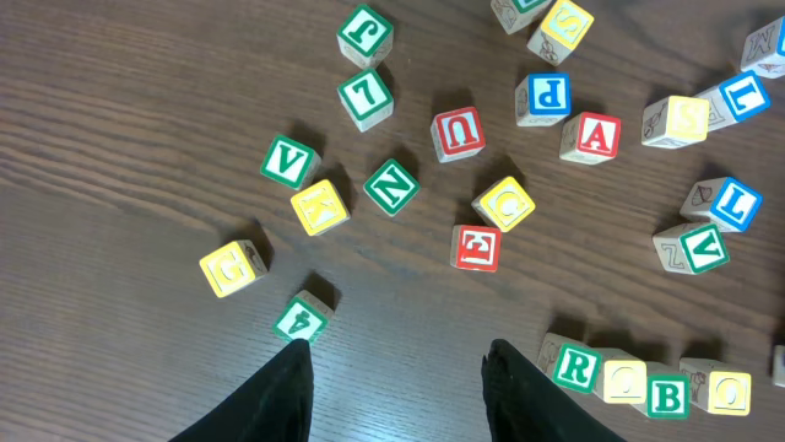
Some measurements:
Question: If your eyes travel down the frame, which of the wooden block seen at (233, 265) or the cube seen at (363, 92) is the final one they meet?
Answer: The wooden block.

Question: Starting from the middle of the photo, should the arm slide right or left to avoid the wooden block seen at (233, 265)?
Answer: Right.

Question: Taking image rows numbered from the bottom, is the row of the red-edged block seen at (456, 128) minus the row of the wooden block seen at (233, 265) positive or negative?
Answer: Positive.

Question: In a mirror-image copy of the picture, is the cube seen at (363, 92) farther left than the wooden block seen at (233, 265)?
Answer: Yes.

